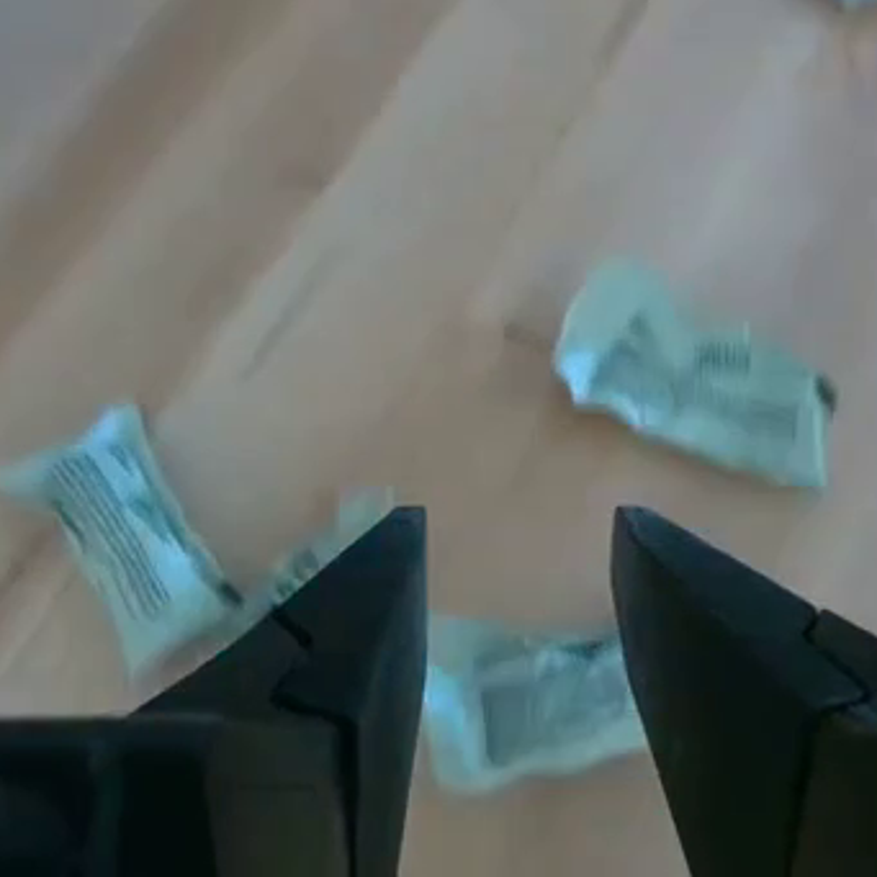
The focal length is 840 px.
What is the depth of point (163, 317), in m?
0.192
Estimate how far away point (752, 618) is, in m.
0.072
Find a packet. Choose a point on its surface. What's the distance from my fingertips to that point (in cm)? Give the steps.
Where the fingertips would meet: at (539, 554), depth ≈ 10.9 cm
Packet: at (525, 698), depth ≈ 14.4 cm
Ahead = object depth - fingertip depth = 14.4 - 10.9 = 3.5 cm
Right of the fingertips ≈ 0.1 cm
Down from the fingertips ≈ 3.1 cm
Total distance = √(ahead² + right² + down²) = √(3.5² + 0.1² + 3.1²) = 4.7 cm
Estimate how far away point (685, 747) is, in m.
0.081
